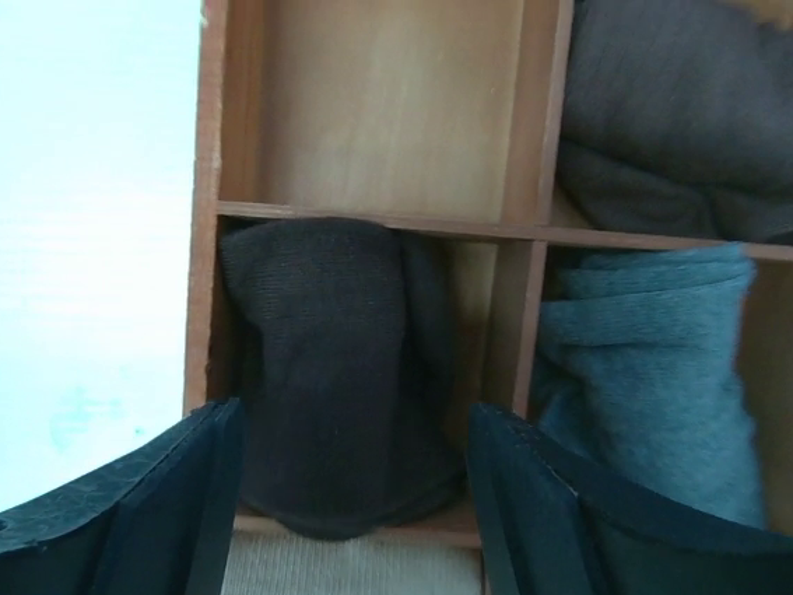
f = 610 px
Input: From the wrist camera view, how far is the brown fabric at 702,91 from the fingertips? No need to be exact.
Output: Around 12 centimeters to the brown fabric at 702,91.
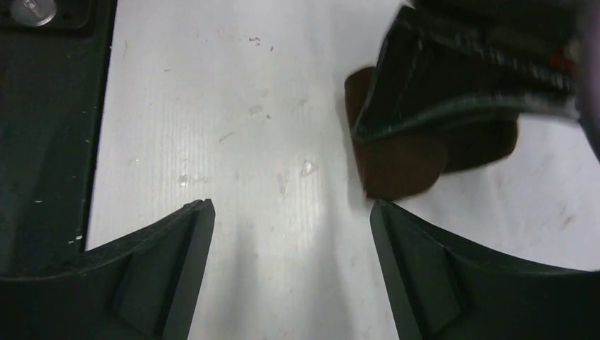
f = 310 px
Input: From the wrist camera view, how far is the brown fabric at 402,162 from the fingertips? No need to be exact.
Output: Around 9 centimeters to the brown fabric at 402,162.
